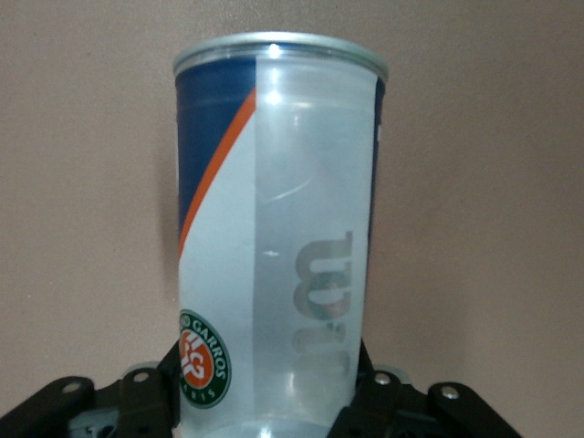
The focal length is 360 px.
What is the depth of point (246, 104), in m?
0.091
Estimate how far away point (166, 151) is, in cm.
16.6
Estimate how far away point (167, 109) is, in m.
0.164
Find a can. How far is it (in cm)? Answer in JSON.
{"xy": [278, 109], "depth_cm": 9.0}
